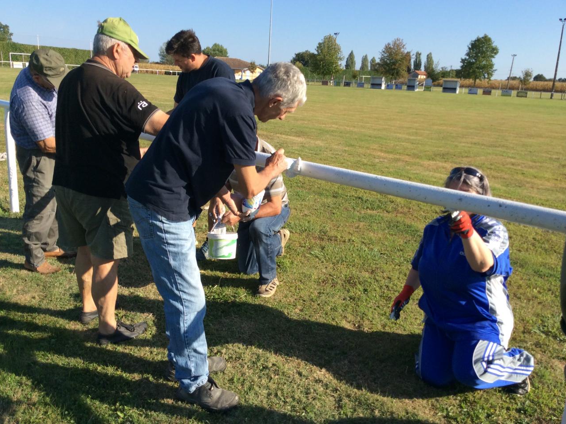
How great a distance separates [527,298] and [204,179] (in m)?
3.26

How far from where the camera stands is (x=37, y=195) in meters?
4.06

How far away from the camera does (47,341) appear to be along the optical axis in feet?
10.0

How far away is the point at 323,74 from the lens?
78433 mm

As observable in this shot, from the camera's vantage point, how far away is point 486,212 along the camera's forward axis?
172 centimetres

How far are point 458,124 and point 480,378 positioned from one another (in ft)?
58.3

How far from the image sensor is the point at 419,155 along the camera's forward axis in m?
11.1

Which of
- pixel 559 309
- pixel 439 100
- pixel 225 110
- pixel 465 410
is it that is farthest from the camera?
pixel 439 100

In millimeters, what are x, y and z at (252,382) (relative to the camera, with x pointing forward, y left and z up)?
(2752, 187, -1043)

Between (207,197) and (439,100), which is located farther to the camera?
(439,100)

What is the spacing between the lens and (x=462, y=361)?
2.70 metres

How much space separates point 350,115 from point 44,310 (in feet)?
61.4

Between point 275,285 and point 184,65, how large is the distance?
97.2 inches

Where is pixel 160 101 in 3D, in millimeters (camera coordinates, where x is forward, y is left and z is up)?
(19721, 5350, 4818)

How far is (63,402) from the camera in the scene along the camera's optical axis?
8.19ft

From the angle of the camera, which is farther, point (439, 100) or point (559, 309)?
point (439, 100)

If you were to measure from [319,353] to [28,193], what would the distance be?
296cm

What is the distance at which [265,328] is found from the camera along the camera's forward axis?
11.0ft

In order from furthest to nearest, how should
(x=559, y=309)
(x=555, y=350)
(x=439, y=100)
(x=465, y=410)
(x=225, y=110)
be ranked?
(x=439, y=100), (x=559, y=309), (x=555, y=350), (x=465, y=410), (x=225, y=110)

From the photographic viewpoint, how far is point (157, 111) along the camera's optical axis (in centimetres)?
264

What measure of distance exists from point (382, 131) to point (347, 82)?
62974mm

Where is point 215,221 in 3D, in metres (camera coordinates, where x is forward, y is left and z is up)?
(3.97, 0.59, -0.08)

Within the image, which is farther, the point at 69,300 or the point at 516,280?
the point at 516,280
